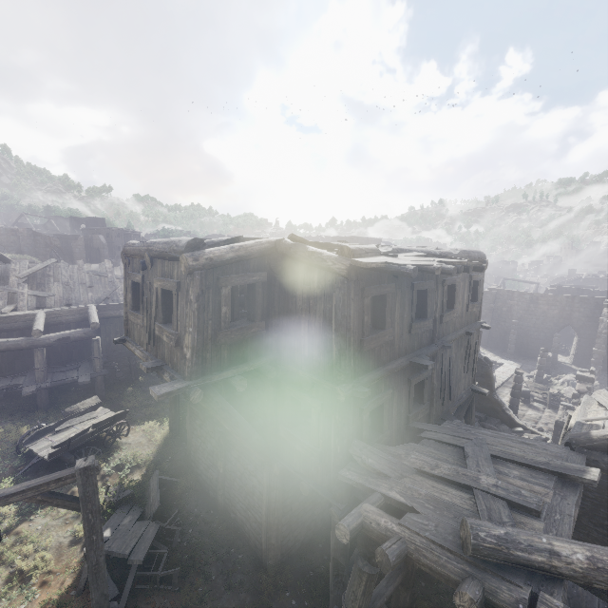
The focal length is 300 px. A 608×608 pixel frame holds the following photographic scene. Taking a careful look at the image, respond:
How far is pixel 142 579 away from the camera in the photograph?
8.09 metres

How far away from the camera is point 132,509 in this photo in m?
9.88

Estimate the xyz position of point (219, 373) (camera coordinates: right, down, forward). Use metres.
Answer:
(-1.87, 1.55, 6.77)

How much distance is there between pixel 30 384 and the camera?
47.6 ft

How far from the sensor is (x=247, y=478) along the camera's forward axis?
9109 mm

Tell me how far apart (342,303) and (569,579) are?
495 cm

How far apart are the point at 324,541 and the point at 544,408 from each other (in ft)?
65.1

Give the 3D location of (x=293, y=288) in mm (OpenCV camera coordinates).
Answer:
(-270, -387, 7500)

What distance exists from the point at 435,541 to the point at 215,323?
5.45 metres

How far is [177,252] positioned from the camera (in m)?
6.49

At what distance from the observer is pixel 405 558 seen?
4500 mm

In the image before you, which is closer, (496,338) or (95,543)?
(95,543)

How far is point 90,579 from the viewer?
18.9 ft

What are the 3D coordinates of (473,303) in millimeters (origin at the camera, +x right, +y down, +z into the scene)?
(6580, -18, 11797)

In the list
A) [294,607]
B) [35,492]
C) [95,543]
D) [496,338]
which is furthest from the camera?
[496,338]

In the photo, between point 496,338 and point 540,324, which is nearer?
point 540,324

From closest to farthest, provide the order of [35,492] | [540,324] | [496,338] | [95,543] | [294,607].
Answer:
1. [35,492]
2. [95,543]
3. [294,607]
4. [540,324]
5. [496,338]

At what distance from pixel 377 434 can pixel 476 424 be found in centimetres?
1269

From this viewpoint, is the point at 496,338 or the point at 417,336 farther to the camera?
the point at 496,338

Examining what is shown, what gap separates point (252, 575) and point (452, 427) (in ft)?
22.8

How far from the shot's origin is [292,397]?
774 centimetres

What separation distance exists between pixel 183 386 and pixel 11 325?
15.6 meters

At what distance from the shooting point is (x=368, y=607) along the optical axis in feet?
17.6
